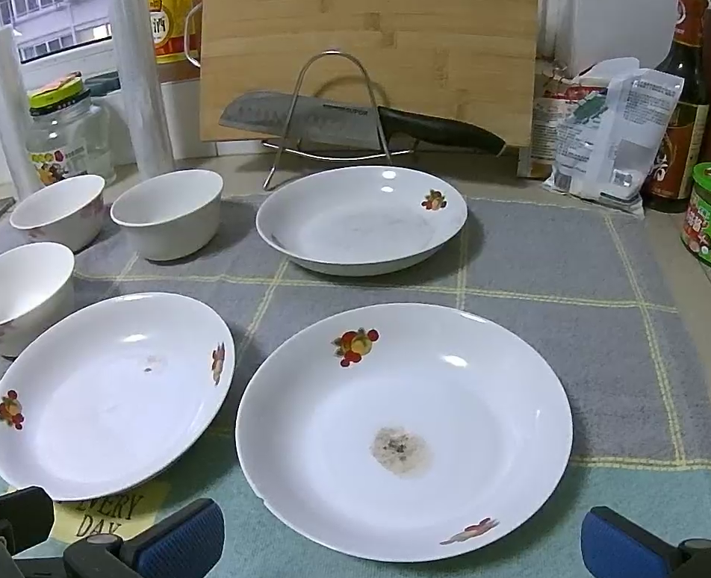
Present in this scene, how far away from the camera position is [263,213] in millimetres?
484

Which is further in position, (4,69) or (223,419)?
(4,69)

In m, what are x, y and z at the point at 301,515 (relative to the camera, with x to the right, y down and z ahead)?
(-0.028, 0.109, 0.254)

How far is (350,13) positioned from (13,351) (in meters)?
0.446

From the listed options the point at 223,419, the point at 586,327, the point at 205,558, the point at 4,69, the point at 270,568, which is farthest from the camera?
the point at 4,69

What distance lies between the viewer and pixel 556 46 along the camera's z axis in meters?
0.639

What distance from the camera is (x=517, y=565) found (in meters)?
0.242

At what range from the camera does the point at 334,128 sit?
56.2 cm

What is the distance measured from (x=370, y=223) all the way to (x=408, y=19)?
0.729 feet

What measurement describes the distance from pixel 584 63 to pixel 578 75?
0.018 m

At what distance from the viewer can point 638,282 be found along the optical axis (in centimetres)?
42.7

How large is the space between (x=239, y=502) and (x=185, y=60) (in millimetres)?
559

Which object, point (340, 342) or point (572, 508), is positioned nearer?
point (572, 508)

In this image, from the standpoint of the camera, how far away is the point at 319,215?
52.5cm

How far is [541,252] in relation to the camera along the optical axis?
46.8 centimetres

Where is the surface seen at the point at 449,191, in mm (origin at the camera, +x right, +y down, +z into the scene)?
(84, -91, 503)

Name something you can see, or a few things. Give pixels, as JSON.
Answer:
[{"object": "far-middle bowl", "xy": [166, 213]}]

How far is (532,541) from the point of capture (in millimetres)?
252
